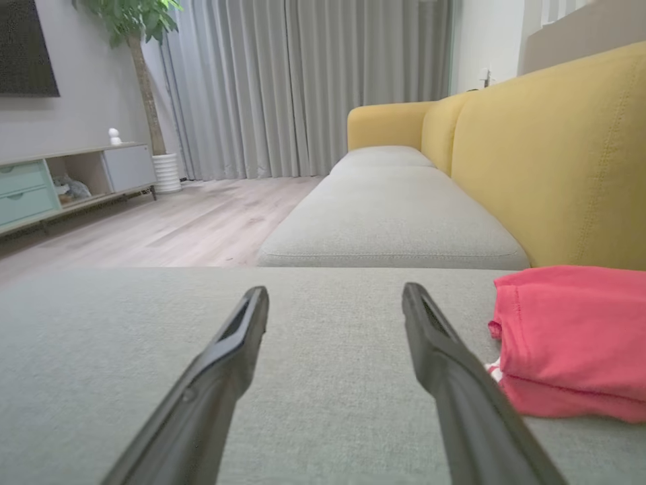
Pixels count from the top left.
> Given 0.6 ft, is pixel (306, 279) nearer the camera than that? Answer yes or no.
no
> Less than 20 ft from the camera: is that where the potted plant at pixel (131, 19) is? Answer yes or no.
yes
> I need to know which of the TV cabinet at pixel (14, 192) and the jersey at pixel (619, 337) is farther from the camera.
TV cabinet
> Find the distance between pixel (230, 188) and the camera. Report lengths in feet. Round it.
11
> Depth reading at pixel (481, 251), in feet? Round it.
2
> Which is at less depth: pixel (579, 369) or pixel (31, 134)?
pixel (579, 369)
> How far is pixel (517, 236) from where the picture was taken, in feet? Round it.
2
